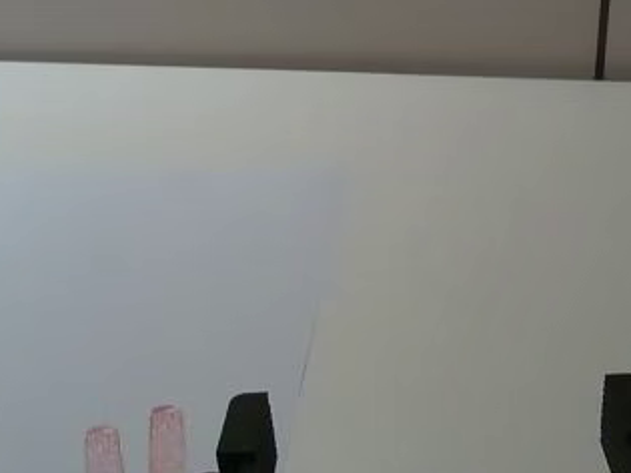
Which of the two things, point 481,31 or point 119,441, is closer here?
point 119,441

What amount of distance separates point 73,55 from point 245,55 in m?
0.115

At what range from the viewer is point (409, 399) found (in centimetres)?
33.2

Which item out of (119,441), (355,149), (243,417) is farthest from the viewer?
(355,149)

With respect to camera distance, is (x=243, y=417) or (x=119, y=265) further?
(x=119, y=265)

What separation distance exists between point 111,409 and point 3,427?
0.045 metres

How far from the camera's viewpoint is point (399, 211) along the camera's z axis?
388 mm

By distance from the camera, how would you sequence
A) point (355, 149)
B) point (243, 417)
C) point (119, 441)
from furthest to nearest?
point (355, 149)
point (119, 441)
point (243, 417)

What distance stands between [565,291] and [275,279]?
13.4 cm

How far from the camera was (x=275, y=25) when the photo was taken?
0.457 m

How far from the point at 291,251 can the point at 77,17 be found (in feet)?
0.723

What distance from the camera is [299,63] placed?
47.1 cm

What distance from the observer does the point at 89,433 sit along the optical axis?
0.338 metres

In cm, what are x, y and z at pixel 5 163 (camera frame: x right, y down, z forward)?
(-16.6, -4.0, 45.0)

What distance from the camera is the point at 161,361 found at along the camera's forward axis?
35.5 centimetres

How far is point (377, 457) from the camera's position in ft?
1.046

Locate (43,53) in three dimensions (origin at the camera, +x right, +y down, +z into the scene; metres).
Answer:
(-0.170, -0.116, 0.517)

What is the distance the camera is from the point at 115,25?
48.7 centimetres

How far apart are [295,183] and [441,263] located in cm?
9.0

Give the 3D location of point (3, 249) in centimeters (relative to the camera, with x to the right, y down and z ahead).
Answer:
(-15.2, 0.6, 41.1)

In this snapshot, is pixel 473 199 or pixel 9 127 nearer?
pixel 473 199

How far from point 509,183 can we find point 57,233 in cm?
22.8

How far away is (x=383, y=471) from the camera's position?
0.315 metres
